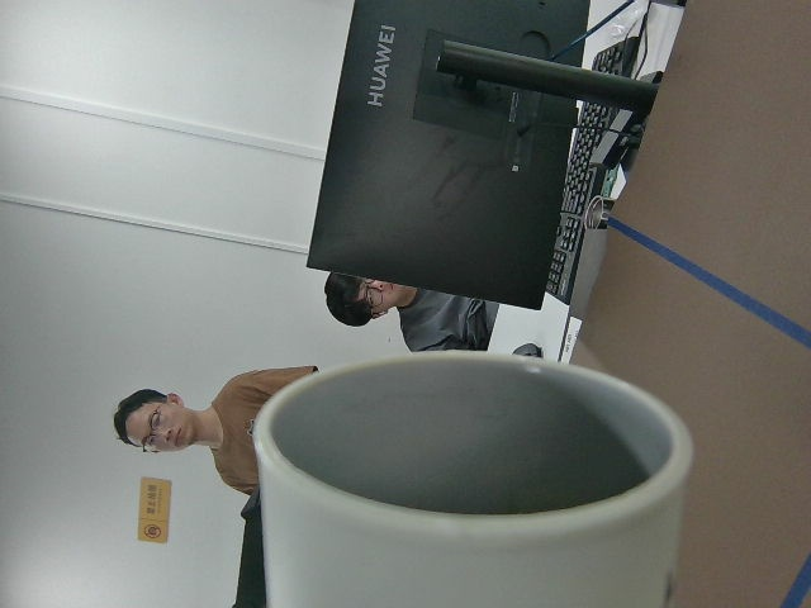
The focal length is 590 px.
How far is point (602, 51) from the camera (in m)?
1.01
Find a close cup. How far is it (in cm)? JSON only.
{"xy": [469, 506], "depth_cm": 15.7}
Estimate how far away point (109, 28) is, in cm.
229.8
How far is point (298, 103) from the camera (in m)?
2.43
